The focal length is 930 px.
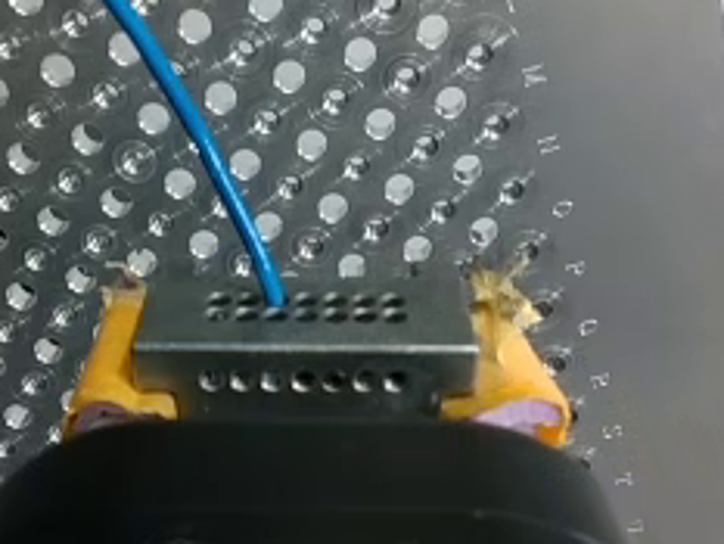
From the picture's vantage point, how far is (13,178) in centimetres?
26.5

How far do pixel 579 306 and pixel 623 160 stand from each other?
0.047 m

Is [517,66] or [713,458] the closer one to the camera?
[517,66]

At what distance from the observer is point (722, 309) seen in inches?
11.34

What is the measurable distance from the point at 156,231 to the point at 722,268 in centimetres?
16.7

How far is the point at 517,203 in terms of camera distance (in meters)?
0.271

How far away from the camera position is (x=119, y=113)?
10.12 inches

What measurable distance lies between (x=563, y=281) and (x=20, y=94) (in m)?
0.166

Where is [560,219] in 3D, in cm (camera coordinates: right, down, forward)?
(5.7, -1.5, 27.4)

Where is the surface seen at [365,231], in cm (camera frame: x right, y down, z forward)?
(0.1, -1.2, 27.4)

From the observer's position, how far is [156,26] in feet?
0.810

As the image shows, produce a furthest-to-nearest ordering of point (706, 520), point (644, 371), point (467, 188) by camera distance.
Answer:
point (706, 520)
point (644, 371)
point (467, 188)

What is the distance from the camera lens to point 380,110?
0.847ft

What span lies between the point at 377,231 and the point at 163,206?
0.063 meters

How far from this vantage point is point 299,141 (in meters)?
0.262

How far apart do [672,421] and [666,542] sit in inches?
1.97

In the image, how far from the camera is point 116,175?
26.5 cm

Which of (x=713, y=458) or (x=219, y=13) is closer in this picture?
(x=219, y=13)

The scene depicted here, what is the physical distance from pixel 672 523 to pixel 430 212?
0.142 metres

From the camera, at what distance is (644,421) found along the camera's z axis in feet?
1.000

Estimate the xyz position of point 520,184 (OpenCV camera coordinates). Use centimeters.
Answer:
(4.5, -2.5, 26.9)

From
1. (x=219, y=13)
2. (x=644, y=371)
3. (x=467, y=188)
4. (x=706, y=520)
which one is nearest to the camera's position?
(x=219, y=13)

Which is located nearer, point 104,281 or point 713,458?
point 104,281
